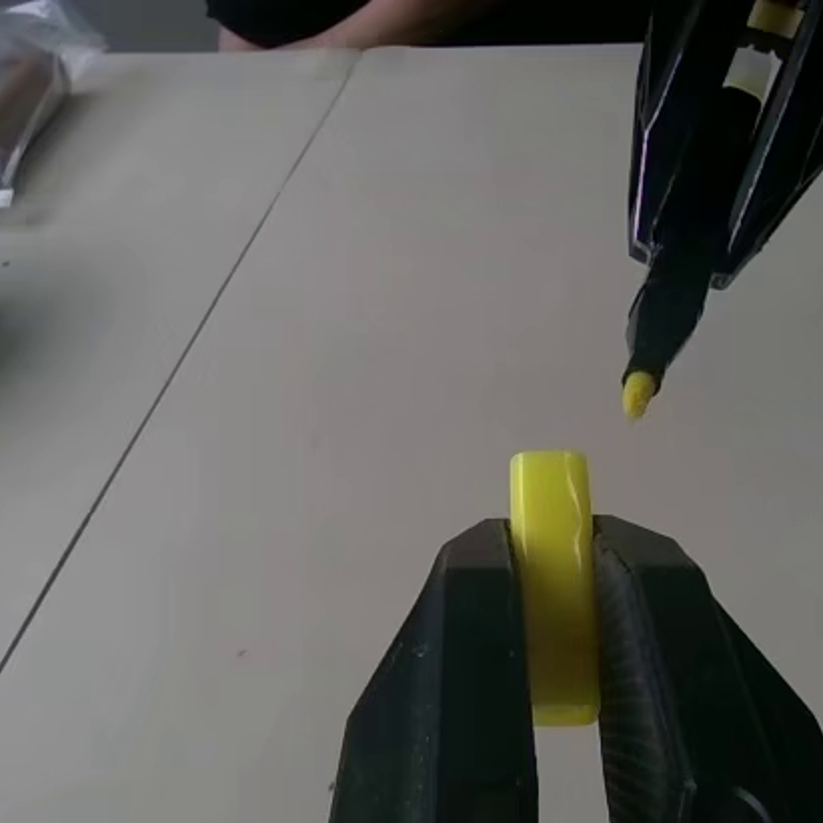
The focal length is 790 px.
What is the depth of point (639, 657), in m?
0.070
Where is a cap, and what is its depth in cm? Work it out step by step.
Location: (553, 581)
Endpoints: (546, 450), (563, 726)
Apparent size = sqrt((563 - 546)^2 + (726 - 450)^2) = 277 px
Physical size ≈ 3.3 cm
Depth = focal length * physical size / apparent size = 790 * 3.3 / 277 = 9.4 cm
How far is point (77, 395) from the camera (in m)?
0.327
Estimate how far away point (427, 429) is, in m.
0.293
